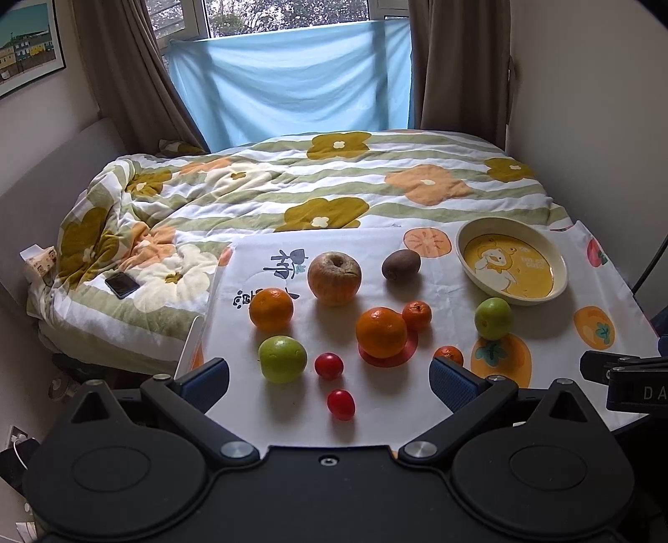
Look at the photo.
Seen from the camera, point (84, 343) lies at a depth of 71.6cm.
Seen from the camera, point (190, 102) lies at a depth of 144.0cm.
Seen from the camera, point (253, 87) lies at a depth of 142.2cm.
